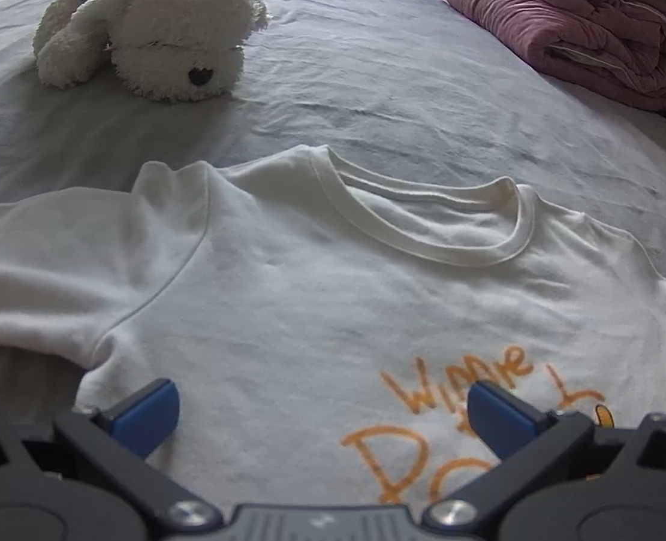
Input: Roughly how much farther back than pixel (208, 366) is pixel (315, 203)? [inches]
Output: 3.4
Input: Which of these is closer to the viewer: pixel (17, 196) or pixel (294, 115)?
Output: pixel (17, 196)
Input: Q: distance between pixel (14, 112) and pixel (208, 366)? [inches]
Output: 11.7
Input: depth from camera for pixel (465, 190)
[inches]
Output: 12.1
Input: What's the range from the camera to pixel (429, 479)? [inches]
Output: 6.0
Input: distance from camera to pixel (14, 112)? [inches]
Output: 11.2
Input: Give an estimate of the distance between pixel (315, 203) and pixel (294, 115). [inches]
Output: 5.4
